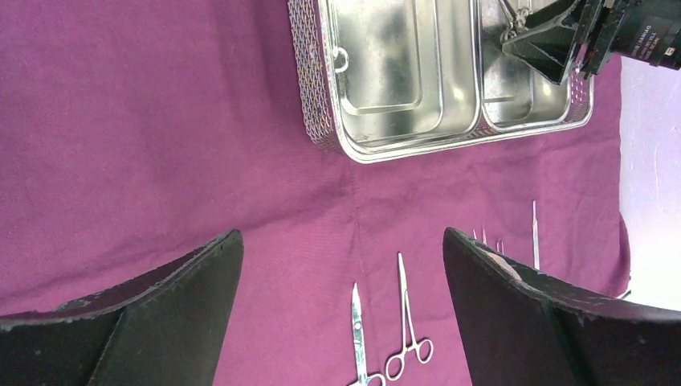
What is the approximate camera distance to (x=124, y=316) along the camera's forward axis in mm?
69

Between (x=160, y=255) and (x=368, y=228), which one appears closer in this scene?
(x=160, y=255)

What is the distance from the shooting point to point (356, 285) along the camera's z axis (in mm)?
337

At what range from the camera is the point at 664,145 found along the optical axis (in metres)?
0.570

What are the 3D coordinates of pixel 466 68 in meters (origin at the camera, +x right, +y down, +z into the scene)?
(0.115, -0.119, 0.329)

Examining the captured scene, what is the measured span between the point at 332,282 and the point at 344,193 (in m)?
0.084

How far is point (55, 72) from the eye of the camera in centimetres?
20.9

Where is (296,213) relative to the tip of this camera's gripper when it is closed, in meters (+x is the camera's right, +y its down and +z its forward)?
(-0.040, -0.002, 0.149)

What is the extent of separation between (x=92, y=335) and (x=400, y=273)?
32.5cm

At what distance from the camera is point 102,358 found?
6.3 cm

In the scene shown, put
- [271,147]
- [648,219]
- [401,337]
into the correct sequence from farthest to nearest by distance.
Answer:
1. [648,219]
2. [401,337]
3. [271,147]

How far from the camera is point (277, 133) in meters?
0.282

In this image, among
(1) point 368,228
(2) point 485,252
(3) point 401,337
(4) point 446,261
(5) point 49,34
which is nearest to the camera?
(2) point 485,252

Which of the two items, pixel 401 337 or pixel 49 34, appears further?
pixel 401 337

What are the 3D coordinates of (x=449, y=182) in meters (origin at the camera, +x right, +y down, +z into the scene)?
(0.115, -0.013, 0.386)

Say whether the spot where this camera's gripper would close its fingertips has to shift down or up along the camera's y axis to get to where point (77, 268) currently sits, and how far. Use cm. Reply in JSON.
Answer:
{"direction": "down", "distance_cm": 3.0}

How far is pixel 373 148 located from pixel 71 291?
0.226 m

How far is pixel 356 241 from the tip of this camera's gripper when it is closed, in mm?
185

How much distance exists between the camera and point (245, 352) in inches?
11.31

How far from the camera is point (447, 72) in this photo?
34.5cm

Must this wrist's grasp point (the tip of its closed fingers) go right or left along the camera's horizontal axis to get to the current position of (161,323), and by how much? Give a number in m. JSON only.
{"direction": "left", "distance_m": 0.042}

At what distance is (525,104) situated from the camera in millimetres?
432

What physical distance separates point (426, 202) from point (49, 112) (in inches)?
12.52

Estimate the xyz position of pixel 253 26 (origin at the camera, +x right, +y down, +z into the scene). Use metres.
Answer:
(-0.071, -0.128, 0.264)

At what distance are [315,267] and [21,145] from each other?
0.718 ft

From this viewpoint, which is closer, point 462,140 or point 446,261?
point 446,261

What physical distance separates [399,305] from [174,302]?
311 mm
